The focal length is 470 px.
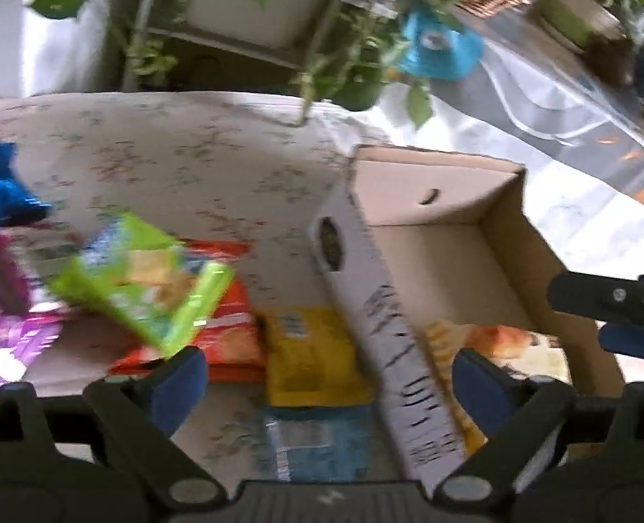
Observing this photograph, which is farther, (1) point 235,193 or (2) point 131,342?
(1) point 235,193

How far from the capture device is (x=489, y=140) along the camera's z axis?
1.922 feet

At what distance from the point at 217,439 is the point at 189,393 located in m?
0.138

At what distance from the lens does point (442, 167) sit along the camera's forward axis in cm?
34.6

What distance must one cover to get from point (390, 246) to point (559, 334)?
0.570 feet

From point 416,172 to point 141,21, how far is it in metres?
0.448

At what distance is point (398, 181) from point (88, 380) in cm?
25.1

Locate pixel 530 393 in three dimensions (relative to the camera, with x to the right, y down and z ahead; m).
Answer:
(0.049, 0.032, 0.099)

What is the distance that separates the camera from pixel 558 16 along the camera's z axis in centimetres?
66.3

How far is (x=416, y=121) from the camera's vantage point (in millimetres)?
554

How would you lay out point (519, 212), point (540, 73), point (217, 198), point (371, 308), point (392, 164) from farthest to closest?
point (540, 73), point (519, 212), point (217, 198), point (392, 164), point (371, 308)

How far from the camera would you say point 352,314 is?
1.010ft

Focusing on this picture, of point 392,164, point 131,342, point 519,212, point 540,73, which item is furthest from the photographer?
point 540,73

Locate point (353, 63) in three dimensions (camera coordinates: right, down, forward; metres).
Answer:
(0.030, -0.192, 0.420)

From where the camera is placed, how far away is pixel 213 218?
0.342m

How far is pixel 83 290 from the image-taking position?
0.711 ft

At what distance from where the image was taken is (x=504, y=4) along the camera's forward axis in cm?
49.2

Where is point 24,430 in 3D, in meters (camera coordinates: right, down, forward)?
(-0.056, 0.032, 0.070)

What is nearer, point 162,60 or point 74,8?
point 74,8

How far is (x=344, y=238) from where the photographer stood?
313 millimetres

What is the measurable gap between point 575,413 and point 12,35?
1.378ft

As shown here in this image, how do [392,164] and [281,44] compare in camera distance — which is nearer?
[392,164]

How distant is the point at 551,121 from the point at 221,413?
0.545m
